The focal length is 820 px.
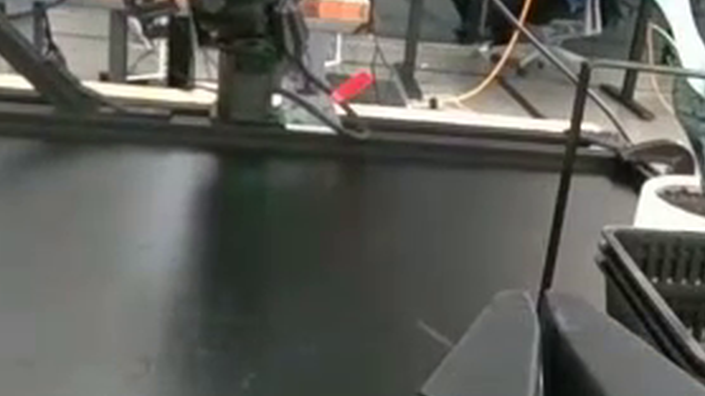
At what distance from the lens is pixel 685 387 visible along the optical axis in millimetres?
73

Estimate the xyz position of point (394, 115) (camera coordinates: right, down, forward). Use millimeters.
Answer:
(45, -83, 834)

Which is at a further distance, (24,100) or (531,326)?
(24,100)

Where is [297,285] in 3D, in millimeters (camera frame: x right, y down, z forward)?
(-30, 53, 508)

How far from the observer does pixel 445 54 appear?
4634 mm

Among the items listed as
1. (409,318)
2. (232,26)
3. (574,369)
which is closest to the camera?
(574,369)

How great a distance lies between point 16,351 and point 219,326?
0.314 ft

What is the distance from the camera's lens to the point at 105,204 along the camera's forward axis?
0.602 metres

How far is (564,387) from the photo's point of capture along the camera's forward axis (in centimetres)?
8.6

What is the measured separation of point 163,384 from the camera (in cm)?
40.2

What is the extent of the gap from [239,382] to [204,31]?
38.7cm

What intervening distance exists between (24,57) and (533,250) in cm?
44.5

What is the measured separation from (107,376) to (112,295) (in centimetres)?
8.2

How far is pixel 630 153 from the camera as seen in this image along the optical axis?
77.0cm

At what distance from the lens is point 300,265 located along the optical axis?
535 mm

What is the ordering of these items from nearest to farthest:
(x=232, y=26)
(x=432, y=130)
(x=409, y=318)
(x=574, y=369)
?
(x=574, y=369)
(x=409, y=318)
(x=232, y=26)
(x=432, y=130)

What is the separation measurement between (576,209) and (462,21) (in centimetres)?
405.5

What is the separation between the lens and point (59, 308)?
0.462 metres

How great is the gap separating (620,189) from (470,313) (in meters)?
0.315

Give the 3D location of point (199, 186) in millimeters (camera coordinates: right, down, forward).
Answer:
(-112, -9, 650)

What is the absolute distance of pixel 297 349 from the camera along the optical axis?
1.449 feet

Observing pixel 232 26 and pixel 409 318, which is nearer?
pixel 409 318

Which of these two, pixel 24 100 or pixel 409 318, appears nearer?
pixel 409 318
